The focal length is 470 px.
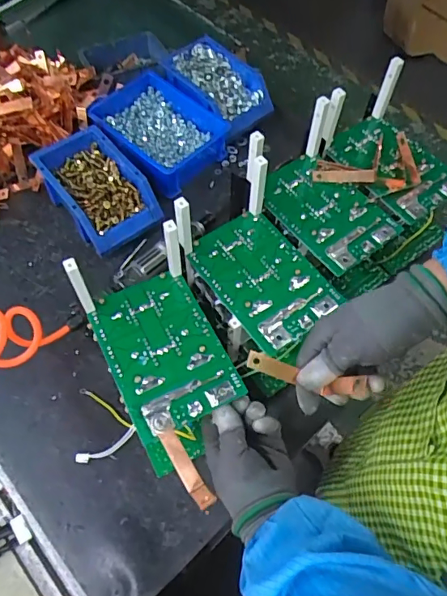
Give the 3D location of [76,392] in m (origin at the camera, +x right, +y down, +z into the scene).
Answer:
(-0.185, 0.118, 0.592)

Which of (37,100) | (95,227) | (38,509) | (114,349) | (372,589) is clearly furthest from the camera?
(37,100)

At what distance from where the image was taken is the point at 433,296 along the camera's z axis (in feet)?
1.242

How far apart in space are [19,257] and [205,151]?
333mm

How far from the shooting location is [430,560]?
1.231ft

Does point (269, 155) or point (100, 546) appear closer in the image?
point (100, 546)

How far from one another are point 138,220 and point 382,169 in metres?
0.338

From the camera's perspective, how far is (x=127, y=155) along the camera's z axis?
709mm

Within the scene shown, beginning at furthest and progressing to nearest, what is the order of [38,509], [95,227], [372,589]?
[95,227]
[38,509]
[372,589]

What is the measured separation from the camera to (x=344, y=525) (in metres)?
0.391

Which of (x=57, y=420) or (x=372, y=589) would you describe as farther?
(x=57, y=420)

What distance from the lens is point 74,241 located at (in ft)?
2.289

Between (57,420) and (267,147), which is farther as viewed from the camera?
(267,147)

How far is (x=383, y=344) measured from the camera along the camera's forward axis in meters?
0.389

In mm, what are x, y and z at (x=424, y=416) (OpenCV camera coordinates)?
(182, 107, 426)

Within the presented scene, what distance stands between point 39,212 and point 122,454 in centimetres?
39.7

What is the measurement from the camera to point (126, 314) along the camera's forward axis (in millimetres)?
501

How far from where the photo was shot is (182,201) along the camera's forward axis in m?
0.468

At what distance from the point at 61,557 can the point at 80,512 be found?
0.151ft

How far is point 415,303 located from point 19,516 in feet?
1.561

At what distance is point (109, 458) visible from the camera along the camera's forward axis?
21.76 inches

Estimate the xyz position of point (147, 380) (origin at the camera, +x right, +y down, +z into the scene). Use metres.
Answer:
(-0.075, 0.081, 0.465)

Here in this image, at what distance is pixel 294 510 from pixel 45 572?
0.980ft
